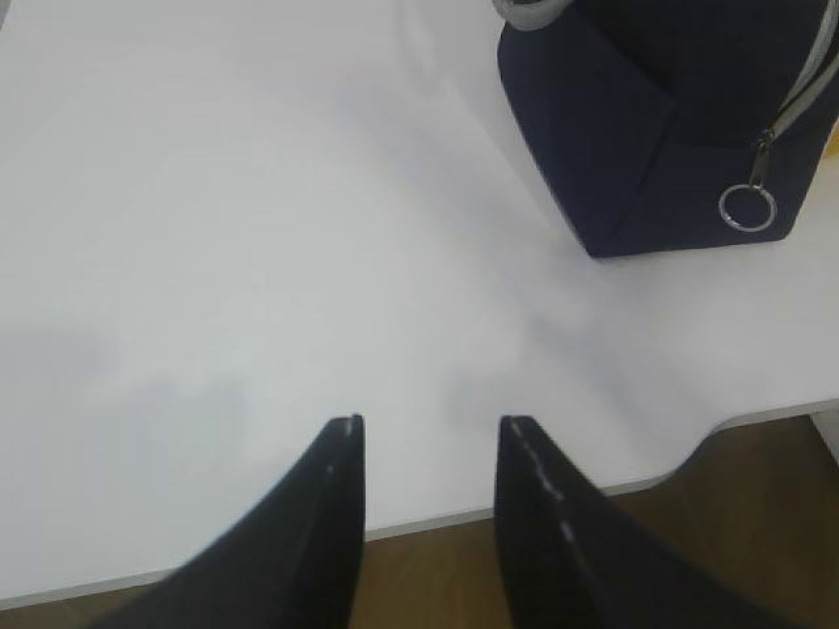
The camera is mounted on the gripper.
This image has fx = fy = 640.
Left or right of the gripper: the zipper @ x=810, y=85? Right.
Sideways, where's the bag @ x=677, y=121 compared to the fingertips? Right 106 mm.
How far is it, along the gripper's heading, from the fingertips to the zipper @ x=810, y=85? ~186 mm.
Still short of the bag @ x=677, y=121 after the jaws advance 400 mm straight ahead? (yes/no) No.
